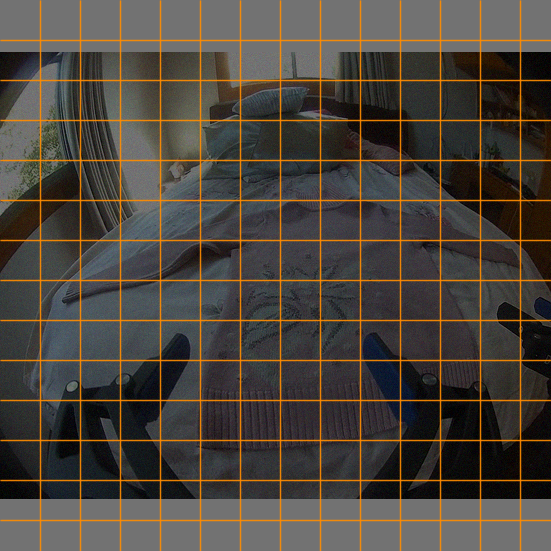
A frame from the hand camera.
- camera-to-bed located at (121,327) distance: 0.276 m
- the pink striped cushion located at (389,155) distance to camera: 0.983 m
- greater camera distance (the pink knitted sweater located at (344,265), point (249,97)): Point (249,97)
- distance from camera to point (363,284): 0.346 m
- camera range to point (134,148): 1.094 m
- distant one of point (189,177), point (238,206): Point (189,177)
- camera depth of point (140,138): 1.151 m
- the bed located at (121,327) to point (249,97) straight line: 1.061 m
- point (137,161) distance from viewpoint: 1.170 m
